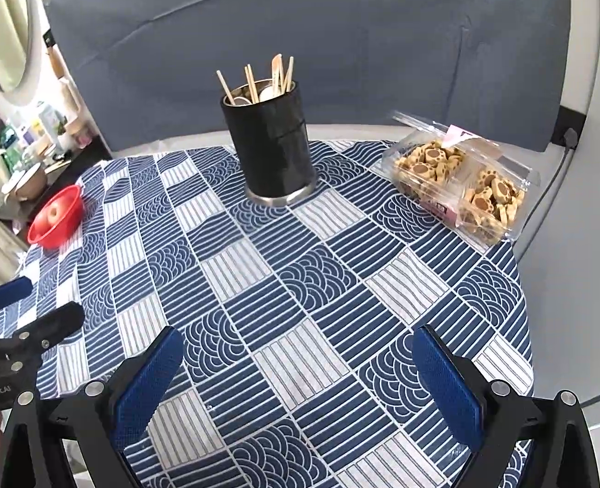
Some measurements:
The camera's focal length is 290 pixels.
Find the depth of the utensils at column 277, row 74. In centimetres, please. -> It's about 35.1 centimetres away.
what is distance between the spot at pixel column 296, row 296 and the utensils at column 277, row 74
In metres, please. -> I get 0.303 metres.
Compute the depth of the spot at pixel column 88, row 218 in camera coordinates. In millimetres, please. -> I'd say 506 millimetres.
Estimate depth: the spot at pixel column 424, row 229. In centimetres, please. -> It's 35.2 centimetres away.
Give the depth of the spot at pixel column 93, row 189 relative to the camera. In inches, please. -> The camera is 22.2 inches from the spot at pixel column 93, row 189.
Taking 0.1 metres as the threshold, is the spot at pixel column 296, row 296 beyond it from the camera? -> Yep
